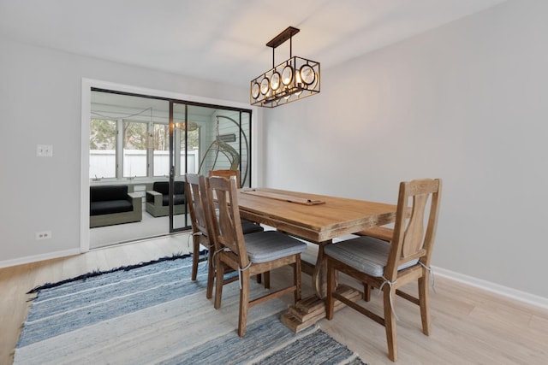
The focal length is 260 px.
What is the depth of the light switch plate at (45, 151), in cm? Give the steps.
Edge pixels: (36, 151), (53, 151)
Physical span ~ 19.4 cm
Span in the image = 53 - 36 = 17 px
Depth = focal length * physical span / span in the image = 260 * 19.4 / 17 = 296.7 cm
